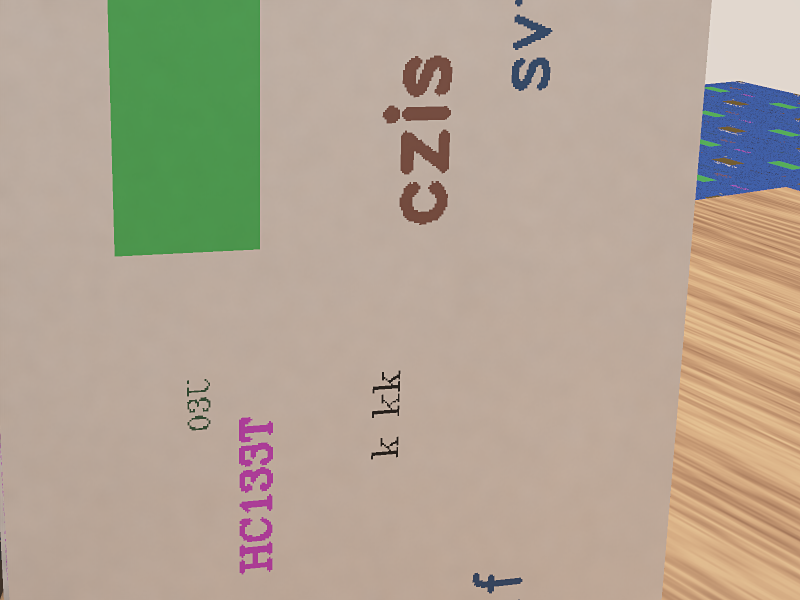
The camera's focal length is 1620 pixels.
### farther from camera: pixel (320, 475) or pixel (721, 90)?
pixel (721, 90)

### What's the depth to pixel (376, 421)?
roughly 33.8 cm

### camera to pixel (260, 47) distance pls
roughly 30.8 cm

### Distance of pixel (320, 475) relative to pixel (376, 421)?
roughly 1.6 cm

